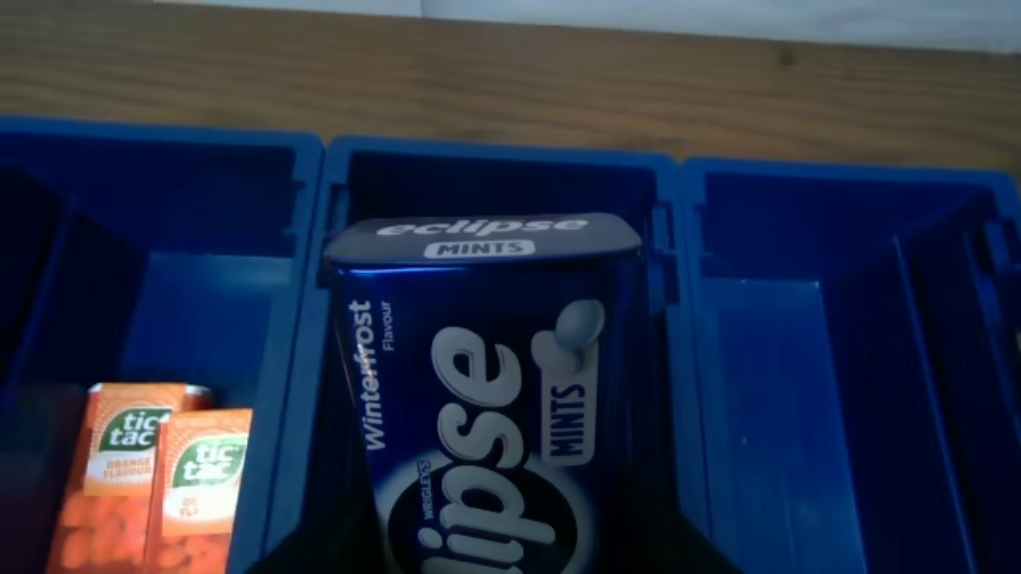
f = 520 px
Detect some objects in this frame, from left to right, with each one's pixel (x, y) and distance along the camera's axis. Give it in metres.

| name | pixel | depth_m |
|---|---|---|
| orange tic tac box | [101, 528] | 0.164 |
| blue plastic bin | [134, 252] | 0.204 |
| orange tic tac box | [200, 466] | 0.164 |
| blue plastic bin | [836, 365] | 0.214 |

